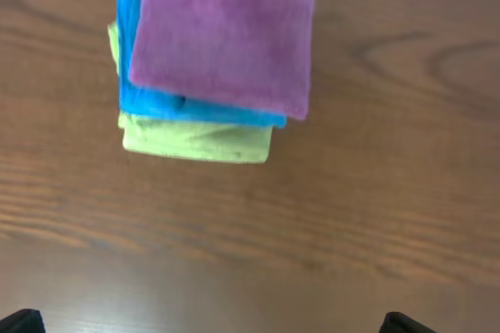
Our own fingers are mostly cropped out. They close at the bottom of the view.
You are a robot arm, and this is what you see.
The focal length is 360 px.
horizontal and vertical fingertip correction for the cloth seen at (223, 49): right 1 cm, then up 5 cm
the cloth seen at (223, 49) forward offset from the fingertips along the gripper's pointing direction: 25 cm
